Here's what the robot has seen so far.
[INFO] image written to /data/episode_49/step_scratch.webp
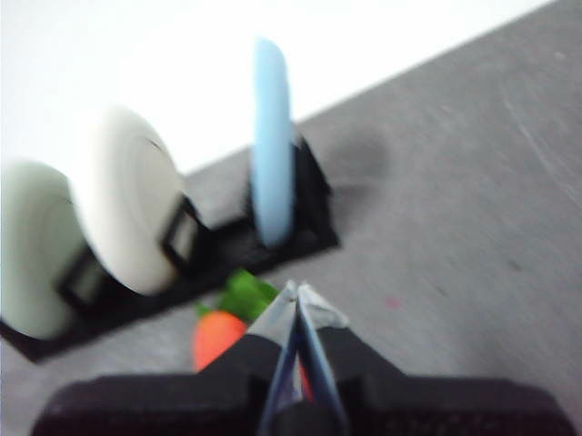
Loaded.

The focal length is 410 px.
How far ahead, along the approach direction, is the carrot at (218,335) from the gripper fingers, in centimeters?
15.0 centimetres.
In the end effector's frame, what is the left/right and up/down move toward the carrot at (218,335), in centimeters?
Move the gripper 6.2 centimetres left and 13.0 centimetres down.
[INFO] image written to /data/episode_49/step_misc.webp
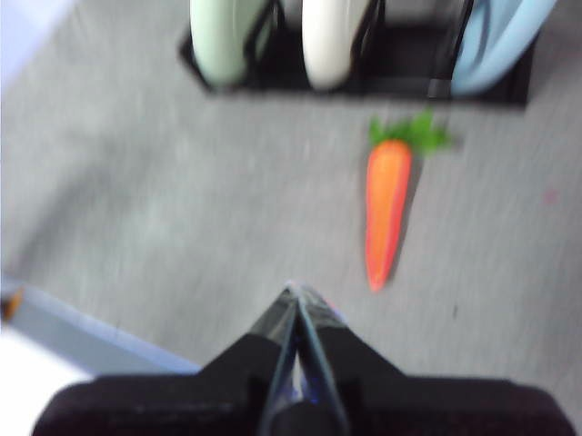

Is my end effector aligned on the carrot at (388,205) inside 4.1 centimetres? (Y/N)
N.
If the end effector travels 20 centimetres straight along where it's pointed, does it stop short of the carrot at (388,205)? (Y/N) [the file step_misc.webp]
Y.
